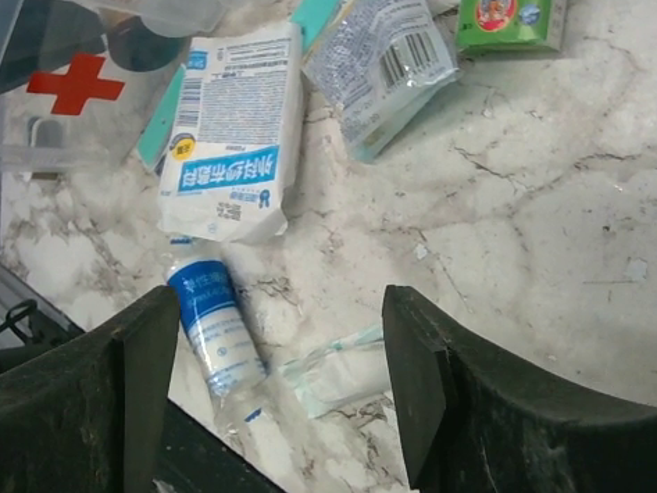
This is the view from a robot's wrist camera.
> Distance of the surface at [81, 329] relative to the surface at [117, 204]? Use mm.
About 143 mm
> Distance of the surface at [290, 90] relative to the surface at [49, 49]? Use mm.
About 144 mm
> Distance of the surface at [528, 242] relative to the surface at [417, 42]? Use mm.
About 84 mm
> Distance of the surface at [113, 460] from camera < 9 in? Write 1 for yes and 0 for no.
1
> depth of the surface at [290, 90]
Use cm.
About 26.5 cm
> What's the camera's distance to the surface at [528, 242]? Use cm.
About 20.3 cm
